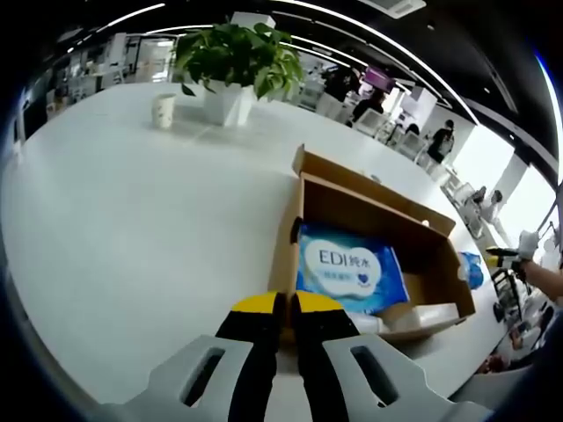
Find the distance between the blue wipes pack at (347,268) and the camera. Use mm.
205 mm
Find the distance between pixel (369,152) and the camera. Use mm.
712 mm
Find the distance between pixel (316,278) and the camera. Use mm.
187 mm
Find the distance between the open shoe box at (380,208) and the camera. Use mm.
220 mm
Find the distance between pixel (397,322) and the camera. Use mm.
163 mm
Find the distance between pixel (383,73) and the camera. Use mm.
2271 mm
